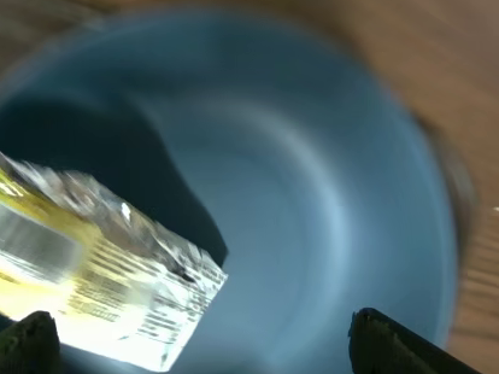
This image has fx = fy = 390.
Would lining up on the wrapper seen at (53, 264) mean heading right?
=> No
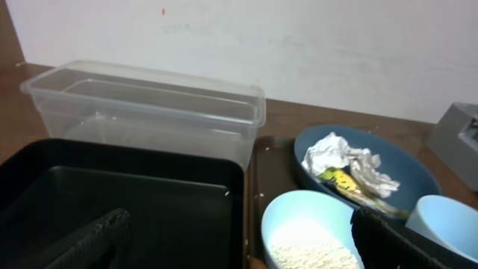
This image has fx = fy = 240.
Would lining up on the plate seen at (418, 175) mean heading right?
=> Yes
